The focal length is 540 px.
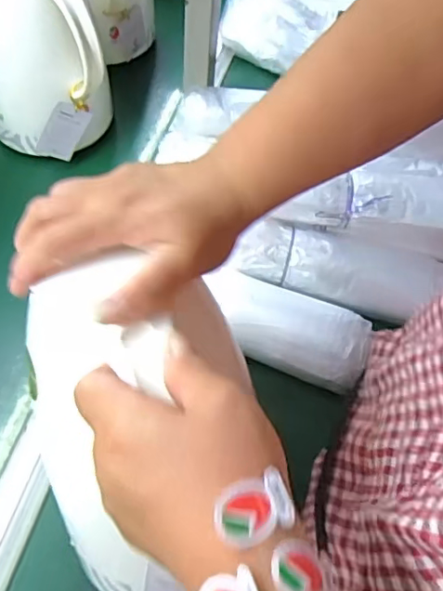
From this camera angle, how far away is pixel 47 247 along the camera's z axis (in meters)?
0.284

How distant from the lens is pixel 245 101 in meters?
0.607

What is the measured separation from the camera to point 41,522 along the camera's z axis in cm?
47.5

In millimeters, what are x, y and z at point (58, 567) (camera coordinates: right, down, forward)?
(-133, 218, 460)

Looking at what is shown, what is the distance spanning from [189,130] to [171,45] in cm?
46.1

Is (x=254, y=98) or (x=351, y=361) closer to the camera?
(x=351, y=361)

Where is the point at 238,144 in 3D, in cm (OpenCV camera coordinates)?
(1.0, -8.7, 30.7)

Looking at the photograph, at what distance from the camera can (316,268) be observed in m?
0.580

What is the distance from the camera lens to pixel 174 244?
0.279 meters

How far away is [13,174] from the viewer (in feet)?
2.302

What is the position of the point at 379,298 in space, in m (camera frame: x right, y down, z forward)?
(0.167, 0.001, 0.592)

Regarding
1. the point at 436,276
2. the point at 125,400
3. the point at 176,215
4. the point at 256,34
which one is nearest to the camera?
the point at 125,400

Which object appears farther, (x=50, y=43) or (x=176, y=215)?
(x=50, y=43)

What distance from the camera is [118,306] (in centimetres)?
27.1

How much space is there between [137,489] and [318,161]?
197mm

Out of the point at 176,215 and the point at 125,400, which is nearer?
the point at 125,400

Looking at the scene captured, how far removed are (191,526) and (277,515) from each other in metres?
0.032

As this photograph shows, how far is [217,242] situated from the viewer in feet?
0.968

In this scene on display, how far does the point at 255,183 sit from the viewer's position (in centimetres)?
30.2

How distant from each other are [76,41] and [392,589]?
21.66 inches

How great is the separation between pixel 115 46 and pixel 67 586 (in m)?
0.662

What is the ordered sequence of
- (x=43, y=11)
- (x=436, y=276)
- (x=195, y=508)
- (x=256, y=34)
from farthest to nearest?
(x=256, y=34), (x=436, y=276), (x=43, y=11), (x=195, y=508)

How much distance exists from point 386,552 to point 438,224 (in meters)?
0.386
